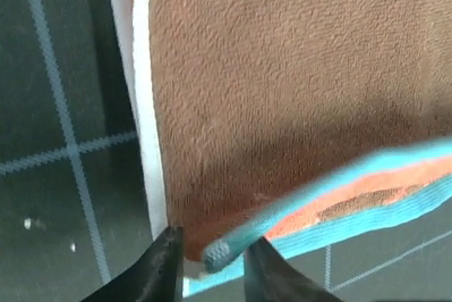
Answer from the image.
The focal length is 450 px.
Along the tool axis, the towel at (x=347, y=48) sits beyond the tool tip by 0.064 m.
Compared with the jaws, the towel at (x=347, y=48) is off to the right.
